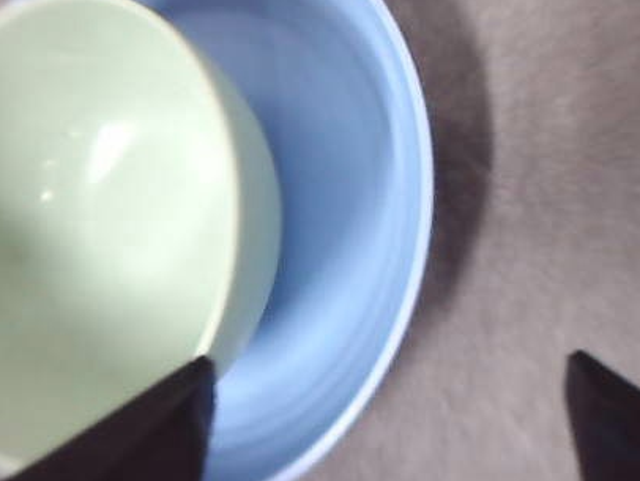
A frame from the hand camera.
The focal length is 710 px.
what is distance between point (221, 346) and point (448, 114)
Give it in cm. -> The estimated distance from point (448, 114) to point (221, 346) is 9.6cm.
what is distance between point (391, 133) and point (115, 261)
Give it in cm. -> The estimated distance from point (115, 261) to point (391, 133) is 12.1cm.
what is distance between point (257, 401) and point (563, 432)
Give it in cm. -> The estimated distance from point (563, 432) to point (257, 401) is 9.7cm.
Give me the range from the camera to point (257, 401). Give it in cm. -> The camera sees point (257, 401) at a depth of 23.8cm.
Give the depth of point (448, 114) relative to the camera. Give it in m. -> The distance between the lens and point (448, 114) is 0.214m.
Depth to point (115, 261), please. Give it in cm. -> In camera coordinates, point (115, 261) has a depth of 27.5cm.
